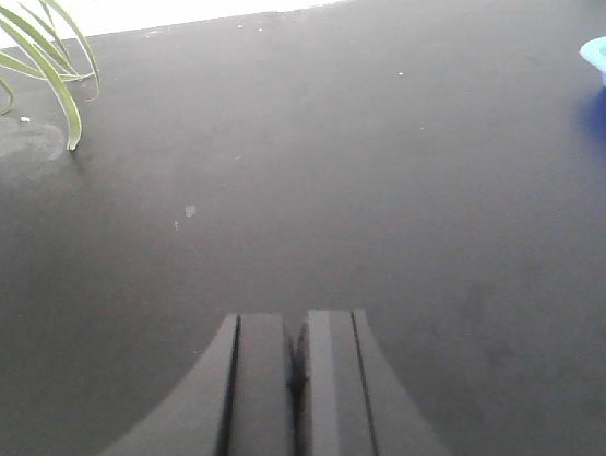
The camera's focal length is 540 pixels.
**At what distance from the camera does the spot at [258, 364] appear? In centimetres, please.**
About 9.9cm.

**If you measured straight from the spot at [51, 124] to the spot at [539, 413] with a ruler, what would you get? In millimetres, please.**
About 516mm.

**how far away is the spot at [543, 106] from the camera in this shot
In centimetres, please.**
About 45.4cm.

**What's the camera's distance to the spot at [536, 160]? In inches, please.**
About 15.5in.

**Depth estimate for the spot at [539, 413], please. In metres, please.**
About 0.242m.

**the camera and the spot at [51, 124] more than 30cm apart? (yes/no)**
Yes.

